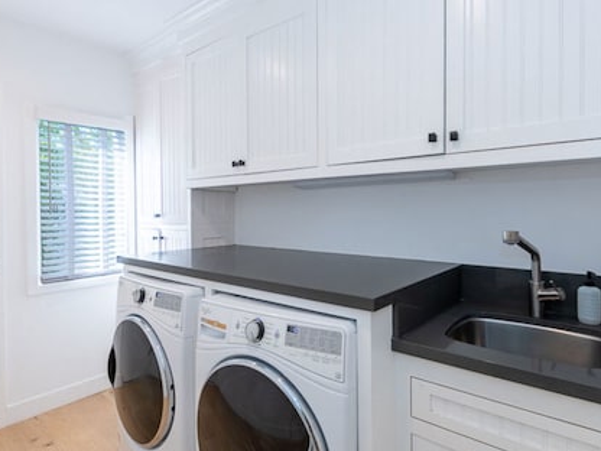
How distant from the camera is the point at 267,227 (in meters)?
2.41

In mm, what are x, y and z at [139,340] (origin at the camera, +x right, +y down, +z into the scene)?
(-703, 504, 1755)

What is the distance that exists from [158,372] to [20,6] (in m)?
2.24

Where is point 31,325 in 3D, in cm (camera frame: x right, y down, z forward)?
(-170, 63, 258)

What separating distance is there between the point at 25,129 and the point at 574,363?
10.2 ft

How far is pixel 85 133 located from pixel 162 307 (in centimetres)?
175

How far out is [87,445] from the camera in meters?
2.23

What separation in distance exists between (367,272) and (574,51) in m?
0.97

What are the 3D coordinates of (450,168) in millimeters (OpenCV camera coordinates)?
(521, -199, 1285)

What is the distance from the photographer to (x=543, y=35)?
1049mm

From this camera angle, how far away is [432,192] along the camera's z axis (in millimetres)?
1673

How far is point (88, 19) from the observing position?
8.03 ft

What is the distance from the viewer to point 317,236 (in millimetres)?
2149

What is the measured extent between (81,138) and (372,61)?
2218mm

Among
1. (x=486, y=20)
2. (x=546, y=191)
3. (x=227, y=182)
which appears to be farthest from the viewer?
(x=227, y=182)

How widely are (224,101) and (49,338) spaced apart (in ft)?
6.43

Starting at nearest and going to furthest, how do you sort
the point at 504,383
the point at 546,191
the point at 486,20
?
the point at 504,383, the point at 486,20, the point at 546,191

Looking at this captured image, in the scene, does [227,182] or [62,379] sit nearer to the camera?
[227,182]

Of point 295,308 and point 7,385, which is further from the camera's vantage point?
point 7,385

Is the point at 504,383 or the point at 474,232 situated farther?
the point at 474,232

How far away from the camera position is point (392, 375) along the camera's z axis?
1138 mm

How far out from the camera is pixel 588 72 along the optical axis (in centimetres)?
98

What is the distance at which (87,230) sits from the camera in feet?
9.20
